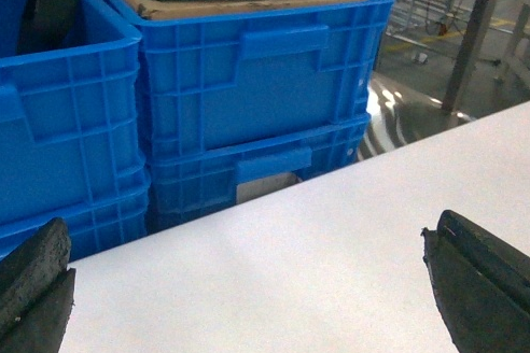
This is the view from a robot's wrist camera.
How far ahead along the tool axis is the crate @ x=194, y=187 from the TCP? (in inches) 13.4 in along the approach axis.
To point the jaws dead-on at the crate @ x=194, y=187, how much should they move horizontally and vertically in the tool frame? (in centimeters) Move the gripper 2.9 cm left and 24.8 cm down.
